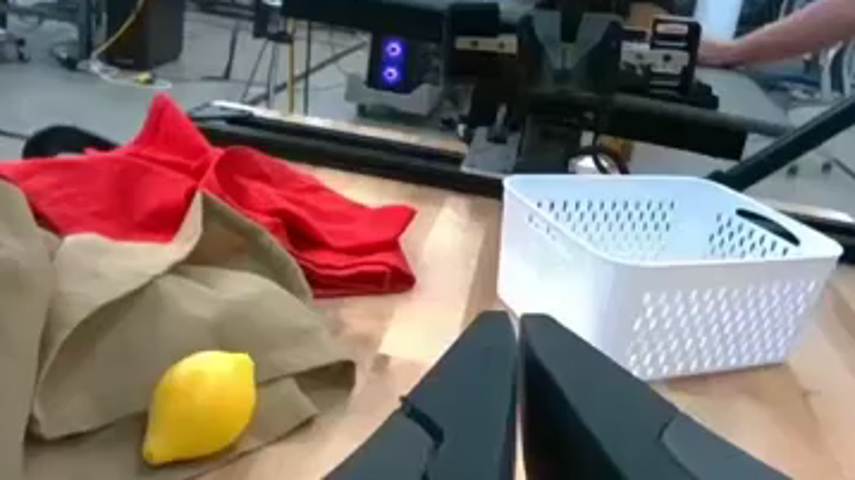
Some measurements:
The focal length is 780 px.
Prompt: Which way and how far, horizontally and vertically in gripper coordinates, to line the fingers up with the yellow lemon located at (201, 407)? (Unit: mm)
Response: left: 114; down: 133

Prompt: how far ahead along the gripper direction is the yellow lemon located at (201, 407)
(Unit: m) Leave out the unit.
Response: 0.180

